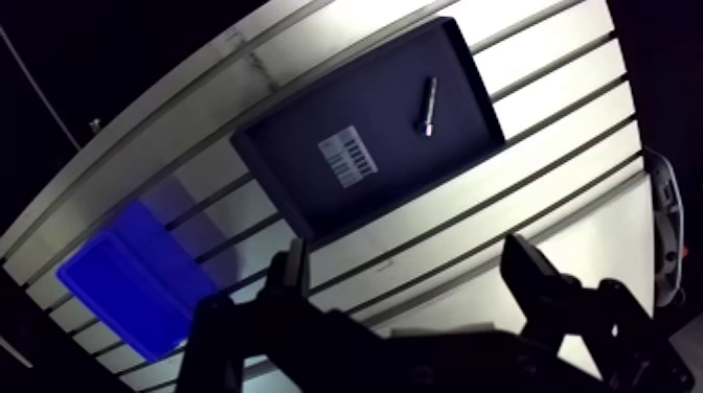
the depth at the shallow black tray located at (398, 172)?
36.9 centimeters
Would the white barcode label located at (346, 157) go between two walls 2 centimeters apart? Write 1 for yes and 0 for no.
0
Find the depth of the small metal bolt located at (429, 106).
33.3 centimeters
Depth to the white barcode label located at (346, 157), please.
36.1 centimeters
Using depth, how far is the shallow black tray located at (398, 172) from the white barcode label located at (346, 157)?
5.0 centimeters
